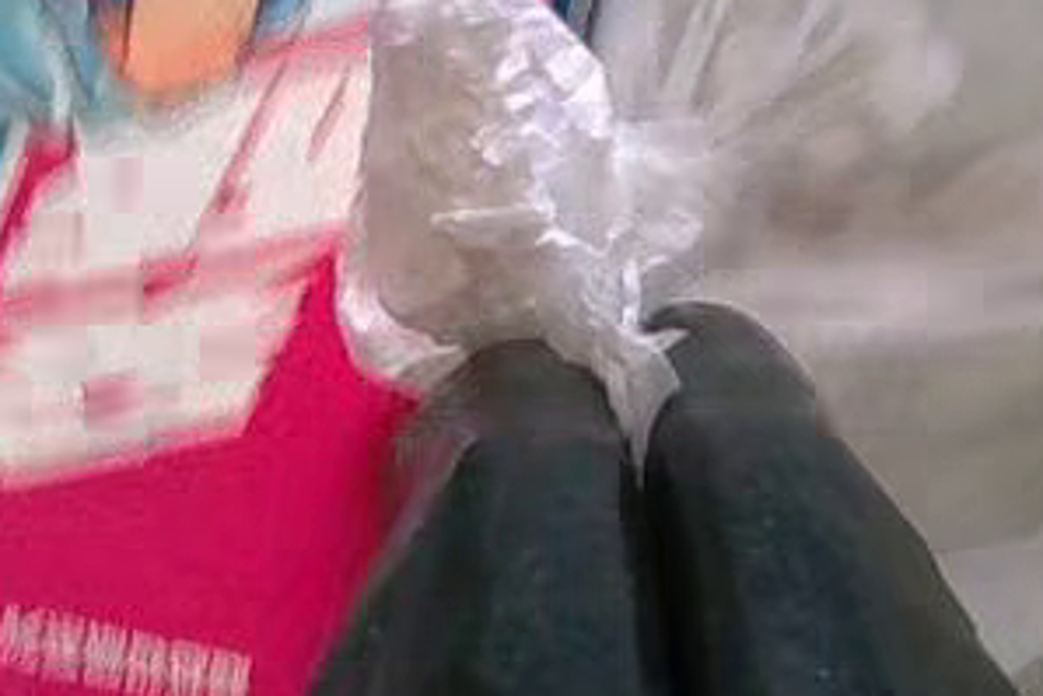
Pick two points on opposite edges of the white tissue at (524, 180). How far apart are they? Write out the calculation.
Actual size ≈ 2.7 cm
Edges: (362, 161), (699, 201)
Apparent size = sqrt((699 - 362)^2 + (201 - 161)^2) = 339 px
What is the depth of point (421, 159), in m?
0.106
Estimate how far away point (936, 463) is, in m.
0.125
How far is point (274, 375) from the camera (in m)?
0.116
